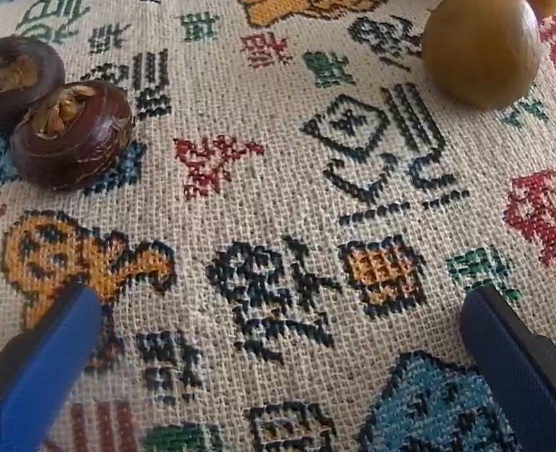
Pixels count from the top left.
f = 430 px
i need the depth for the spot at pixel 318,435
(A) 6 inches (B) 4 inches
B
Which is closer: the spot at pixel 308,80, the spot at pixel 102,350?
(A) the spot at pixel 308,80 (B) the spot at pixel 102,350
B
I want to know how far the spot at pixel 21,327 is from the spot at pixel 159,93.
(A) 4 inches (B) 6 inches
A
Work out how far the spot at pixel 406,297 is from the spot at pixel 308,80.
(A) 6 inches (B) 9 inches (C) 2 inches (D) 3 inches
D
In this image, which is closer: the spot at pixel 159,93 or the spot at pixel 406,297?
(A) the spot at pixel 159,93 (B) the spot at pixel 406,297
B
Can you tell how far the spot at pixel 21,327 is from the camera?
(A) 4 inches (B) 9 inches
A
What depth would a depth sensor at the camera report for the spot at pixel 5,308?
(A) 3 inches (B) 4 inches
B
